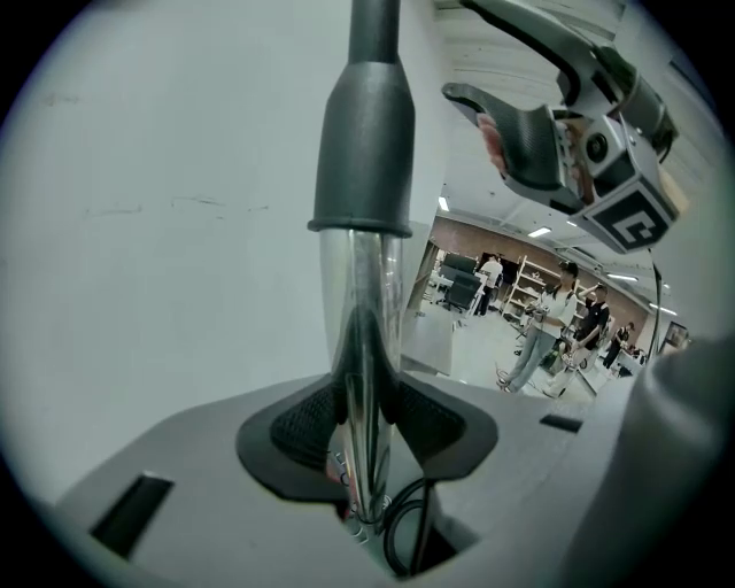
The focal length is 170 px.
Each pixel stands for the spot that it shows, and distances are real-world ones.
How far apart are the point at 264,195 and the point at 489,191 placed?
465.4cm

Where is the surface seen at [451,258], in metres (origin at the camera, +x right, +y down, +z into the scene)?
(1.687, -0.697, 3.267)

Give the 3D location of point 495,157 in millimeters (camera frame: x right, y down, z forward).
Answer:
(110, -118, 107)

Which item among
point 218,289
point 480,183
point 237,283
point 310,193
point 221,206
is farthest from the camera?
point 480,183

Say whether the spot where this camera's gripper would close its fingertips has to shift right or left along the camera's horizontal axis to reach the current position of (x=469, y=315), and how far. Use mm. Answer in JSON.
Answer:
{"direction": "right", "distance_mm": 2313}

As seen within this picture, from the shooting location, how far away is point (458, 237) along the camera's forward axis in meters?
5.36

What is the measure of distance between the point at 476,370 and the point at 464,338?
0.89 meters

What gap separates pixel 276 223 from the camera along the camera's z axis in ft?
1.06

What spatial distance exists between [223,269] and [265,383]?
353 millimetres

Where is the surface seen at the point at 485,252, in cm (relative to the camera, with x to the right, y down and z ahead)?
(398.3, -141.3, 518.1)

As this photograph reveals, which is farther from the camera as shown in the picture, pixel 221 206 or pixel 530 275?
pixel 530 275

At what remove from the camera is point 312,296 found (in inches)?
19.84

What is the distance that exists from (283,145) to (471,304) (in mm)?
3890

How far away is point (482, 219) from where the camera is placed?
16.244ft

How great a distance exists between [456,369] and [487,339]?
64.35 inches

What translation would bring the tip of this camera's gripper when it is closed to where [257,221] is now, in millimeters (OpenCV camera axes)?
(-221, -193, 177)

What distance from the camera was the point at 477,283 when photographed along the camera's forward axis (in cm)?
302.9

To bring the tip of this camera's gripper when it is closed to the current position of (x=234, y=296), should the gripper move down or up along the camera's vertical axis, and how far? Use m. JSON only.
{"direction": "up", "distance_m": 0.047}

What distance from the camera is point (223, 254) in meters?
0.25

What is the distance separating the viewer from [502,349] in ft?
9.87

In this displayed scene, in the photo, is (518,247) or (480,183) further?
(518,247)

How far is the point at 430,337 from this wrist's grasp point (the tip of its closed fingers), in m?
1.09

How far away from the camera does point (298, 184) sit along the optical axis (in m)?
0.33

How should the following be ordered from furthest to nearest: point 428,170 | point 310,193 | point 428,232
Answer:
point 428,170 > point 428,232 > point 310,193

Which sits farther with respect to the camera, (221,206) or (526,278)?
(526,278)

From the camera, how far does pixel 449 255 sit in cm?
328.2

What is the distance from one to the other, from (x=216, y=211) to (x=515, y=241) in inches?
284.71
